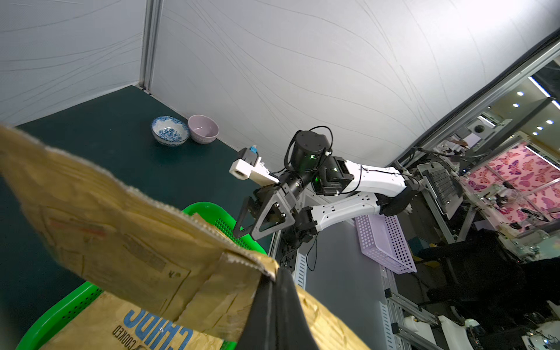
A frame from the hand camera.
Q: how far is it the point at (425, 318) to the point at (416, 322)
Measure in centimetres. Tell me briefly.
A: The real-world distance between the point at (425, 318) and the point at (416, 322) is approximately 5.9 centimetres.
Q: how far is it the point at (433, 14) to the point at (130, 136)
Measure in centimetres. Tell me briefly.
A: The real-world distance between the point at (433, 14) and the point at (130, 136) is approximately 92.8 centimetres.
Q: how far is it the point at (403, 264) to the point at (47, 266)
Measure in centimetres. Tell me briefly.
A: The real-world distance between the point at (403, 264) and the point at (47, 266) is approximately 107.6 centimetres.
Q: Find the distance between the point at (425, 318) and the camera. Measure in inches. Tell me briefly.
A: Looking through the camera, the point at (425, 318) is about 30.5 inches away.
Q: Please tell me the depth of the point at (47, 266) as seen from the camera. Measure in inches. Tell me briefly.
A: Measured from the camera, the point at (47, 266) is 14.4 inches away.
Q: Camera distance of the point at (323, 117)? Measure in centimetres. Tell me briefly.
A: The z-distance from the camera to the point at (323, 117) is 72.9 centimetres.
